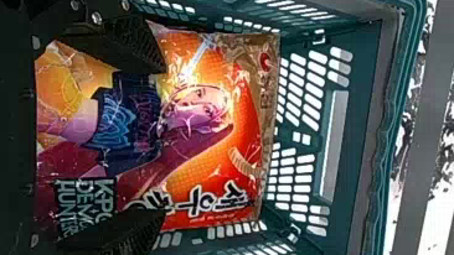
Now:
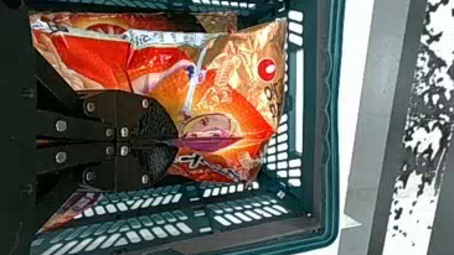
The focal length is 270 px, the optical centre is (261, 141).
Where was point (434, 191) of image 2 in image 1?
[399, 186]
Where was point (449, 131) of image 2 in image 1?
[411, 128]
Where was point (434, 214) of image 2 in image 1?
[399, 209]
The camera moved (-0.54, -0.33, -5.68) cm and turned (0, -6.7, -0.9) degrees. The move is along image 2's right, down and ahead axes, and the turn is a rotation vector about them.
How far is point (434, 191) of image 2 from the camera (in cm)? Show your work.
In image 1: (399, 186)
Lens distortion: small
Without the rotation = (399, 186) rotated by (0, 6.7, 0.9) degrees = (441, 192)
Parallax in x = 441 - 434 = 7 px, too small to triangulate
Depth ≈ 166.2 cm
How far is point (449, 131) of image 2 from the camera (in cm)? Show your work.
In image 1: (411, 128)
Lens distortion: small
Without the rotation = (411, 128) rotated by (0, 6.7, 0.9) degrees = (456, 130)
Parallax in x = 456 - 449 = 7 px, too small to triangulate
Depth ≈ 161.2 cm
